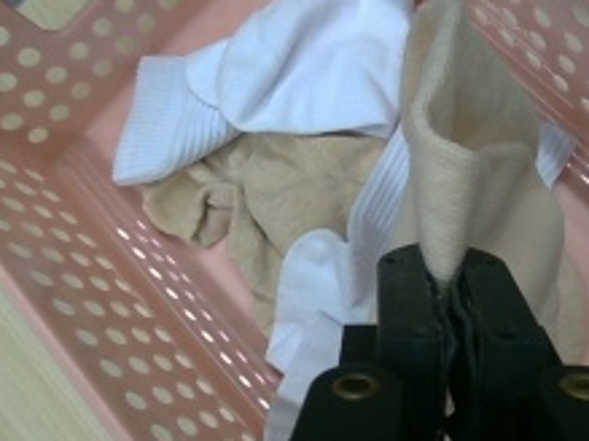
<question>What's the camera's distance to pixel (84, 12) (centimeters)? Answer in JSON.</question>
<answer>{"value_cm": 27.8}</answer>
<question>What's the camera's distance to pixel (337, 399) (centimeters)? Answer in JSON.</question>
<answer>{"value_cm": 6.8}</answer>
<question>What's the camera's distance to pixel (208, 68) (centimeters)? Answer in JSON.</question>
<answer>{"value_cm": 27.9}</answer>
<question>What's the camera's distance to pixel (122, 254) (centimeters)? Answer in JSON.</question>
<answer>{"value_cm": 29.6}</answer>
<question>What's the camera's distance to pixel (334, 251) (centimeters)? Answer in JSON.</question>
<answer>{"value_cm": 22.8}</answer>
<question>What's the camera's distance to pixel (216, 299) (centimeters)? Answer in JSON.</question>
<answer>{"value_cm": 27.9}</answer>
